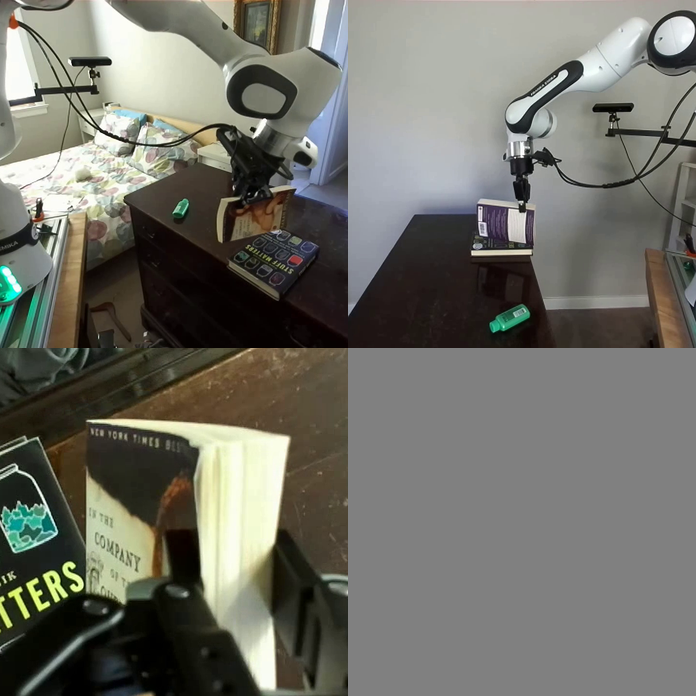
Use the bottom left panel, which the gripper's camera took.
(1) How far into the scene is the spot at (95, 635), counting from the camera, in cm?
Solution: 11.2 cm
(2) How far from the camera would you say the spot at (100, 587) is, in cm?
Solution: 21.3 cm
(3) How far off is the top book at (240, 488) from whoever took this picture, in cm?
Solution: 15.3 cm
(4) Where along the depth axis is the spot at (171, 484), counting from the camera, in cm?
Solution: 16.6 cm
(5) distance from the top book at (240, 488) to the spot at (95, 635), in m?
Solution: 0.062 m
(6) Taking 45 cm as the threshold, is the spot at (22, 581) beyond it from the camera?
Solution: no
